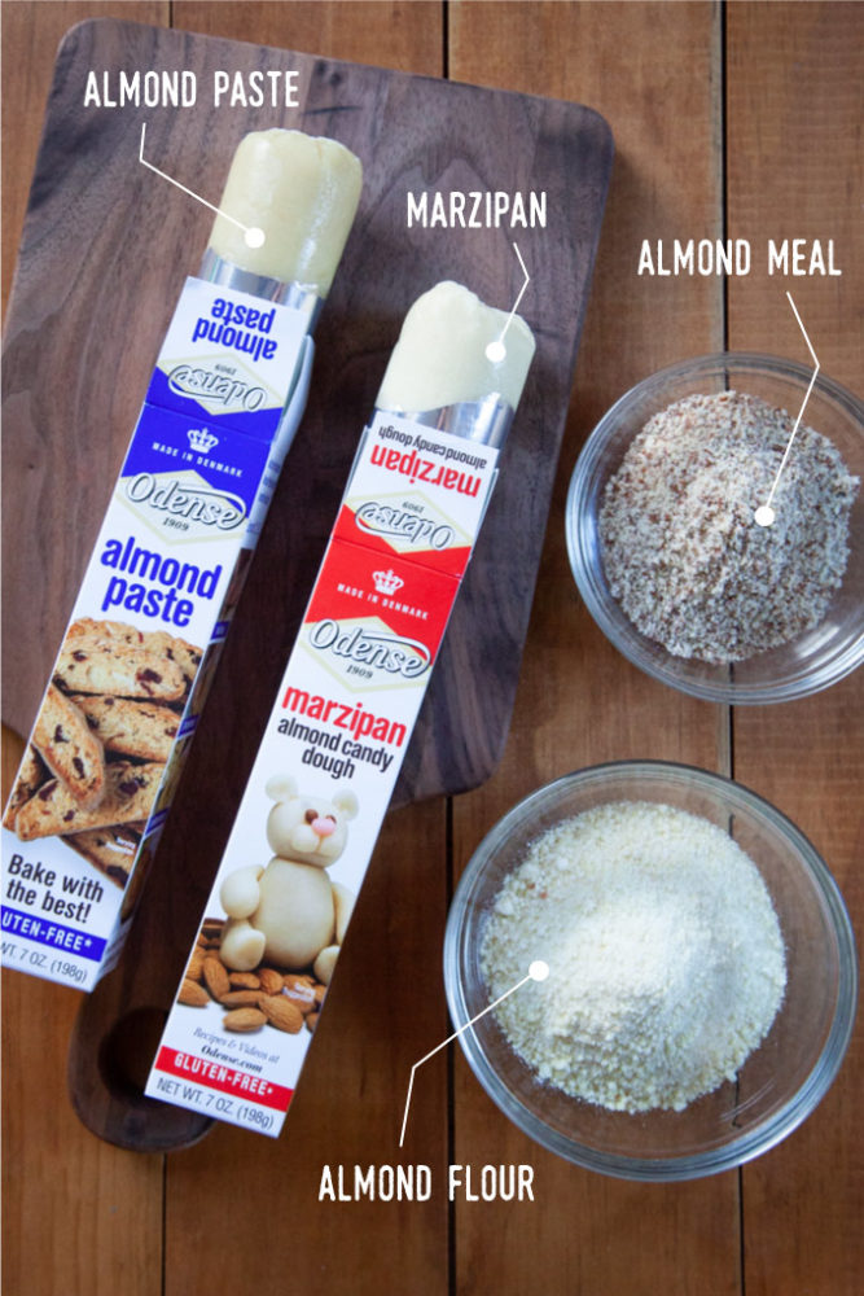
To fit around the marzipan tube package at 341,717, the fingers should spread 0.035 m.
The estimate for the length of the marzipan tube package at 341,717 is 0.230 m.
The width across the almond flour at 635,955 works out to 0.086 m.
